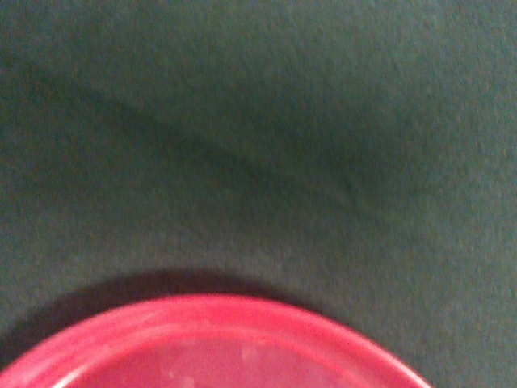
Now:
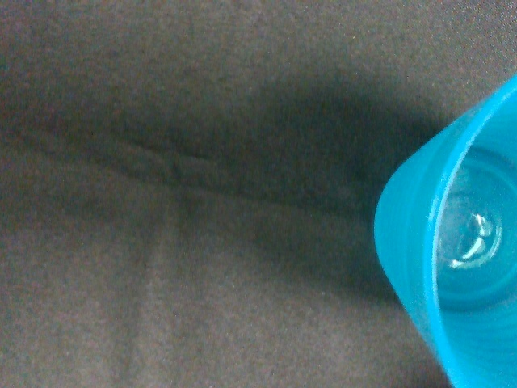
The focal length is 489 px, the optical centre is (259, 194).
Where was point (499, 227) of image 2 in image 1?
out of view
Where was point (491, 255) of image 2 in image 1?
out of view
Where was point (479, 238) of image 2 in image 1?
out of view
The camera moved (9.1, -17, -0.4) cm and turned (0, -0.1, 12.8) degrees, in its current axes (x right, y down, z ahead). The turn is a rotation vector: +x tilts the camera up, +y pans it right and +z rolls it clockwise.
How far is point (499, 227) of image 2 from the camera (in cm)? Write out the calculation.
Same point in image 1: out of view, so can't triangulate
Depth by eye ≈ 16.1 cm
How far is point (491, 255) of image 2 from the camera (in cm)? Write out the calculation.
Same point in image 1: out of view, so can't triangulate
Depth by eye ≈ 16.1 cm
